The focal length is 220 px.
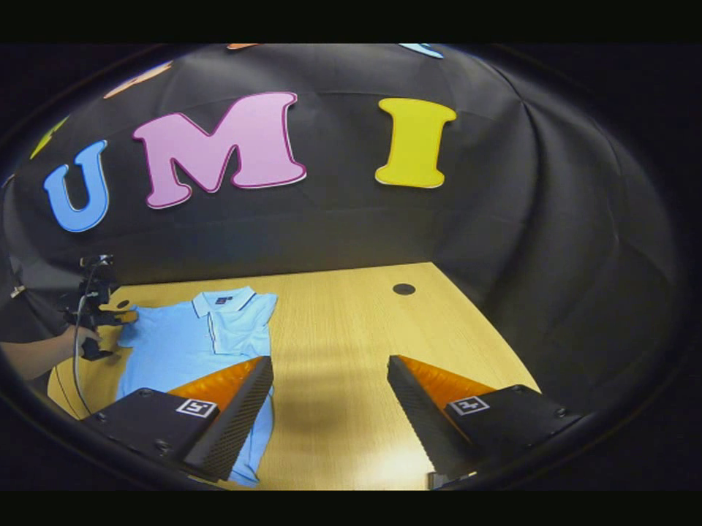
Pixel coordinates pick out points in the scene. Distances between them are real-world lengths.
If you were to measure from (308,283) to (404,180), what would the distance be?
395 millimetres

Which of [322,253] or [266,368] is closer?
[266,368]

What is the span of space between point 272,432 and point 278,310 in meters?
0.33

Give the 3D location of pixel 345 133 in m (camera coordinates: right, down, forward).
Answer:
(-0.001, -0.306, 0.377)

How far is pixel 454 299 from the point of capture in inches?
19.63

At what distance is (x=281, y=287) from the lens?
22.66 inches

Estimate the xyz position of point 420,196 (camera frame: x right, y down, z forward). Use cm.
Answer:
(17.7, -19.3, 51.4)

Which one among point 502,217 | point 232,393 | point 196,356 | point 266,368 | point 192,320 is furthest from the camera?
point 502,217

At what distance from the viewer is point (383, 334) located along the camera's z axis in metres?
0.41

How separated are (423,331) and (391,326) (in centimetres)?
6.7

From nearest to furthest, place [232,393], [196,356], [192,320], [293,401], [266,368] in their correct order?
[232,393]
[266,368]
[293,401]
[196,356]
[192,320]

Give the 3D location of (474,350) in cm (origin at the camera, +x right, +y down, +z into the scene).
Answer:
(24.8, 18.3, 34.5)

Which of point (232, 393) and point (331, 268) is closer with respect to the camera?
point (232, 393)

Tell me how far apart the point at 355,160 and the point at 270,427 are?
0.58 metres

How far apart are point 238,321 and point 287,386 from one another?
230 millimetres

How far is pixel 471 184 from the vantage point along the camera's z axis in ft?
1.60

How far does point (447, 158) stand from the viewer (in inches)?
17.09

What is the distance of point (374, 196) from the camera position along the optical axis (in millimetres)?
504

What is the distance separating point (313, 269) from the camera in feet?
2.12

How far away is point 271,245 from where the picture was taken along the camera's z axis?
55.9cm

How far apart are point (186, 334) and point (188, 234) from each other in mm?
301

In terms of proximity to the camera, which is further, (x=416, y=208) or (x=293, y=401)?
(x=416, y=208)

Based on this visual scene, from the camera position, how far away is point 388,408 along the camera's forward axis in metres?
0.25
